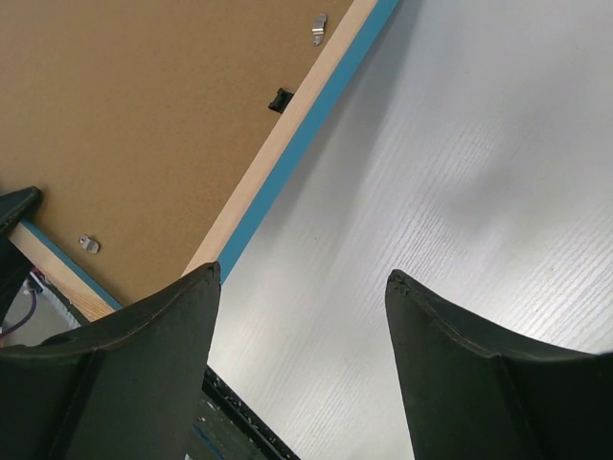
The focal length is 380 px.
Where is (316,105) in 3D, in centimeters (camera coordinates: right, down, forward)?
(0.5, -6.6, 19.9)

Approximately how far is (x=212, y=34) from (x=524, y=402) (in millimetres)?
277

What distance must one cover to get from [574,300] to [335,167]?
0.19 metres

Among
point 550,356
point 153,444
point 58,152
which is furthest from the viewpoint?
point 58,152

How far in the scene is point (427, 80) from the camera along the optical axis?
0.859ft

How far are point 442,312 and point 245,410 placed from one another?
1.279 feet

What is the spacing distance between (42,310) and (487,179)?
0.73 metres

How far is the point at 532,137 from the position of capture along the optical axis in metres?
0.24

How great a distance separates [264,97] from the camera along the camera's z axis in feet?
0.76

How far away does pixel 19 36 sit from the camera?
1.079 ft

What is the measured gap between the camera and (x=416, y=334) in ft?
0.35

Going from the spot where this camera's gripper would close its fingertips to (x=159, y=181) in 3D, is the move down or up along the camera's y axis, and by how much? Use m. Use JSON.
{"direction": "up", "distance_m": 0.050}

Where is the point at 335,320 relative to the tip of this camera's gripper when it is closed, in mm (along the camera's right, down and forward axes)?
(28, 64, 188)

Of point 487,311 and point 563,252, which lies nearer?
point 563,252

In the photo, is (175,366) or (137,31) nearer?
(175,366)

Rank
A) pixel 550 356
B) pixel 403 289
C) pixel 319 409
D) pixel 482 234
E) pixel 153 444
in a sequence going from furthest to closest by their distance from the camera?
pixel 319 409 → pixel 482 234 → pixel 403 289 → pixel 153 444 → pixel 550 356

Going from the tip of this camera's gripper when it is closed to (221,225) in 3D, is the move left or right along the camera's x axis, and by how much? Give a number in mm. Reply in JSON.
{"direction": "left", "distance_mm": 44}

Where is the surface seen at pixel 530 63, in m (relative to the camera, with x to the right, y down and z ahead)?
(0.138, -0.103, 0.230)

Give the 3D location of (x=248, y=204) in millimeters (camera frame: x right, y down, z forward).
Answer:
(-31, -13, 199)

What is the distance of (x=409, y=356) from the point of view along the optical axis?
4.48 inches

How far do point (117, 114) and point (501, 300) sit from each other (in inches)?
12.14

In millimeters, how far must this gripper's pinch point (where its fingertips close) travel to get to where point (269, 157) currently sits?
77

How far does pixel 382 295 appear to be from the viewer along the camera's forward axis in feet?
1.01

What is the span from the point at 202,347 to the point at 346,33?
17.0cm

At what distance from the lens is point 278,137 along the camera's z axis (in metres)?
0.20

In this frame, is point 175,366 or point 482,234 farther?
point 482,234

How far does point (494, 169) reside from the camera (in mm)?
250
